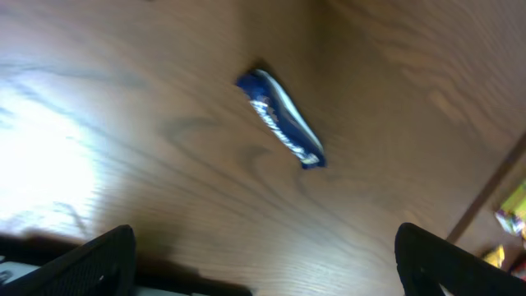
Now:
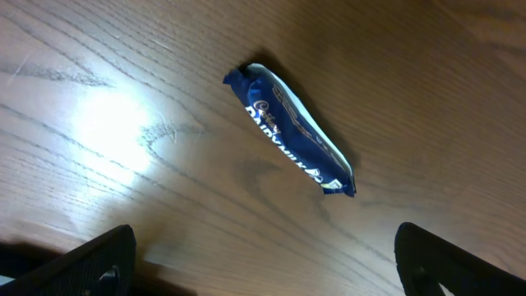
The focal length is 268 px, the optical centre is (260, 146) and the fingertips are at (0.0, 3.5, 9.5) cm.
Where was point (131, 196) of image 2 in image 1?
[150, 181]
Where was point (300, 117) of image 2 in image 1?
[289, 110]
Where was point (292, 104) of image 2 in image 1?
[283, 101]
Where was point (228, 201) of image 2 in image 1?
[230, 180]
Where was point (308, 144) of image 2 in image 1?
[295, 130]
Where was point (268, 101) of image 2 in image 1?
[270, 97]
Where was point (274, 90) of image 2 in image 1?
[272, 89]
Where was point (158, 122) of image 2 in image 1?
[179, 116]
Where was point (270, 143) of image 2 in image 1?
[265, 131]
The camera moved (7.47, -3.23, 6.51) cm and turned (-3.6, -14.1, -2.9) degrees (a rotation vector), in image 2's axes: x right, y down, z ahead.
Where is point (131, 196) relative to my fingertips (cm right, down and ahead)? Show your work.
Same point in image 1: (150, 181)
Lens distortion: small
Corrected for the turn = (150, 181) rotated by (3.6, 14.1, 2.9) degrees = (221, 159)
Parallax in x = 221 - 131 = 90 px
Pixels from centre = 221 - 260 = -39 px
Depth = (focal length * move right - pixels from centre * move ahead) / parallax = (268 * 7.47 - (-39) * 6.51) / 90 = (2001.96 - (-253.89)) / 90 = 2255.85 / 90 = 25.1 cm
Right of the camera = (x - centre x) * depth / focal length = (131 - 260) * 25.1 / 268 = -12.1 cm
Down from the camera = (y - centre y) * depth / focal length = (196 - 146) * 25.1 / 268 = 4.7 cm
Offset = (right, down, depth) - fingertips = (-12.1, 4.7, 25.1) - (0.0, 3.5, 9.5) = (-12.1, 1.2, 15.6) cm
Between the fingers? no
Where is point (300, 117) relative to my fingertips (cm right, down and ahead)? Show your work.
Same point in image 1: (289, 110)
Lens distortion: small
Corrected for the turn = (289, 110) rotated by (3.6, 14.1, 2.9) degrees = (362, 93)
Parallax in x = 362 - 300 = 62 px
Pixels from centre = 362 - 260 = 102 px
Depth = (focal length * move right - pixels from centre * move ahead) / parallax = (268 * 7.47 - 102 * 6.51) / 62 = (2001.96 - 664.02) / 62 = 1337.94 / 62 = 21.6 cm
Right of the camera = (x - centre x) * depth / focal length = (300 - 260) * 21.6 / 268 = 3.2 cm
Down from the camera = (y - centre y) * depth / focal length = (117 - 146) * 21.6 / 268 = -2.3 cm
Offset = (right, down, depth) - fingertips = (3.2, -2.3, 21.6) - (0.0, 3.5, 9.5) = (3.2, -5.8, 12.1) cm
Between the fingers? no
